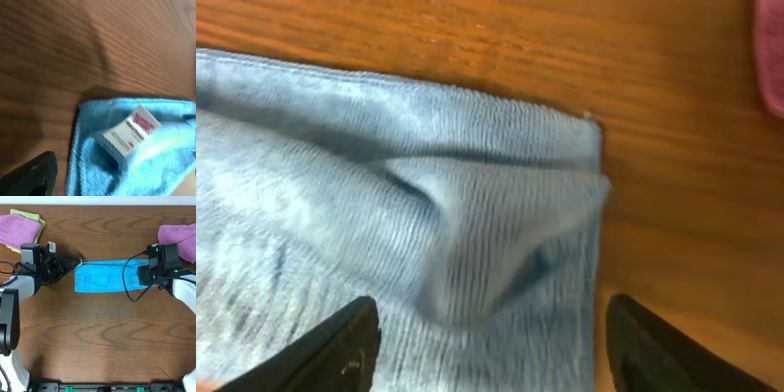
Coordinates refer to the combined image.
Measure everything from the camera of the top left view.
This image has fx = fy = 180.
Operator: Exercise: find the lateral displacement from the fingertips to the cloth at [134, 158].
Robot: 0.007 metres to the right.
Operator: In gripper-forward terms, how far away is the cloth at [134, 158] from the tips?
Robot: Something like 0.017 metres.
